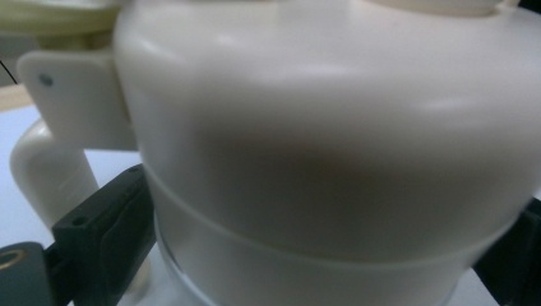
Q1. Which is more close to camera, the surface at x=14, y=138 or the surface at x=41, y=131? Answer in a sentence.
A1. The surface at x=41, y=131 is nearer.

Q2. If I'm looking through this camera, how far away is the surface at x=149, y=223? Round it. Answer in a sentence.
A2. It's 8 centimetres away.

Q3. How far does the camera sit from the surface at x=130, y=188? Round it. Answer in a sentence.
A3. The surface at x=130, y=188 sits about 7 centimetres away.

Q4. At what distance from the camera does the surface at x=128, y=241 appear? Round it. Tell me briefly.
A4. Close to 7 centimetres.

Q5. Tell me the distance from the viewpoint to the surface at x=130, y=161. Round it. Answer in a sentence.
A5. It's about 18 centimetres away.

